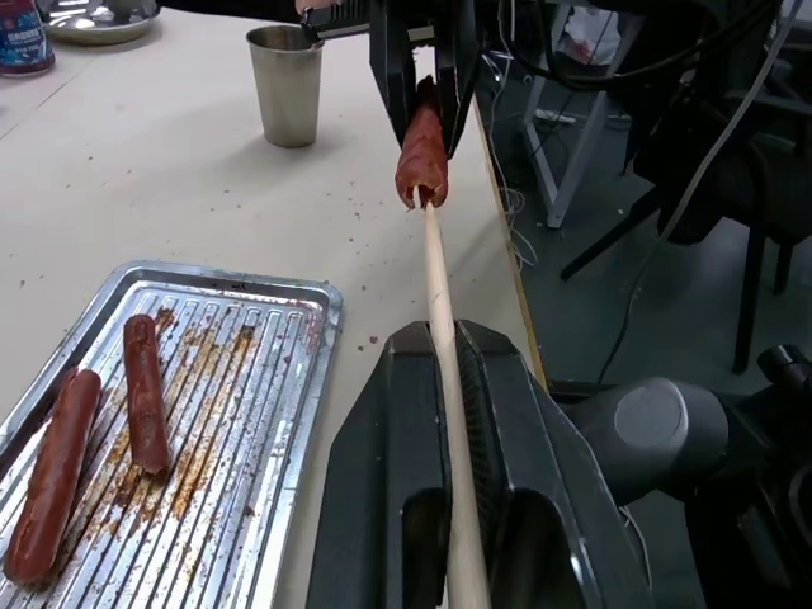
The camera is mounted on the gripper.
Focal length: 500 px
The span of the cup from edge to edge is 52 mm.
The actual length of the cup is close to 104 mm.
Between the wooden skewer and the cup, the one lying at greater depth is the cup.
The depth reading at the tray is 200 mm.
